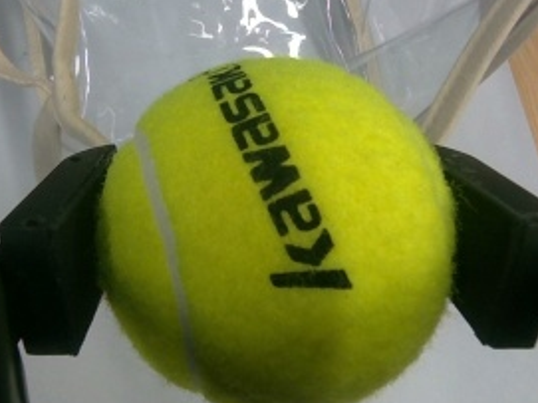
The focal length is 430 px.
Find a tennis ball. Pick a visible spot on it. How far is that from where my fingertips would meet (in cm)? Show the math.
Where the fingertips would meet: at (267, 207), depth ≈ 11.2 cm
Tennis ball: at (276, 225), depth ≈ 6.4 cm
Ahead = object depth - fingertip depth = 6.4 - 11.2 = -4.8 cm
Right of the fingertips ≈ -0.2 cm
Down from the fingertips ≈ 0.0 cm
Distance = √(ahead² + right² + down²) = √((-4.8)² + (-0.2)² + 0.0²) = 4.8 cm
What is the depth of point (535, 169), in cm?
33.7
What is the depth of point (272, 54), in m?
0.34
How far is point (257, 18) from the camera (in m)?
0.34
